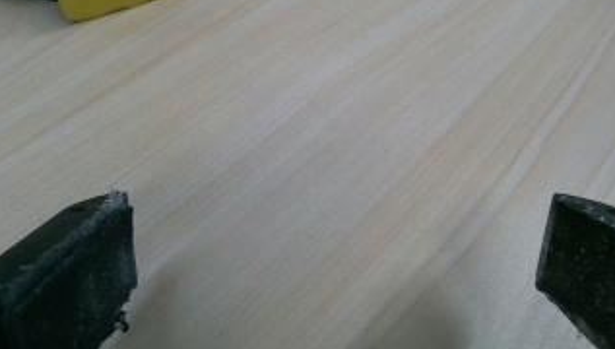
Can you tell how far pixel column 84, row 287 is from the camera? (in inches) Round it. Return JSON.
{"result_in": 3}

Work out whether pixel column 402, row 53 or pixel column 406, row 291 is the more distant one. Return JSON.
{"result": "pixel column 402, row 53"}

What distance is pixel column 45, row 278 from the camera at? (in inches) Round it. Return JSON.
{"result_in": 2}

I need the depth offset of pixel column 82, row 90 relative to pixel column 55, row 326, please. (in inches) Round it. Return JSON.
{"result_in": 3}

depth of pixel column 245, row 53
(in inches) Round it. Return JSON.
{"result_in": 6}

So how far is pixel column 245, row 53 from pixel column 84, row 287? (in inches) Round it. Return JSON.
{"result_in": 4}

